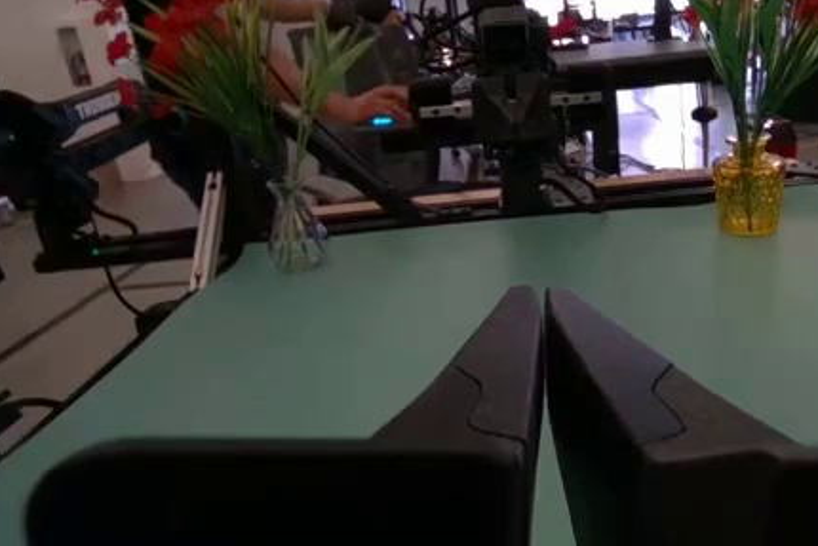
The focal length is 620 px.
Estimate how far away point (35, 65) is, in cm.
486.8
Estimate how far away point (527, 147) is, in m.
0.749
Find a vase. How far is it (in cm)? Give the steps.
Position in the image: (748, 177)
Edge pixels: (749, 155), (749, 234)
Apparent size = 234 - 155 = 79 px
Real size ≈ 8.3 cm
Distance = focal length * real size / apparent size = 620 * 8.3 / 79 = 65.1 cm
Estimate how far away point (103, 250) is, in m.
0.810
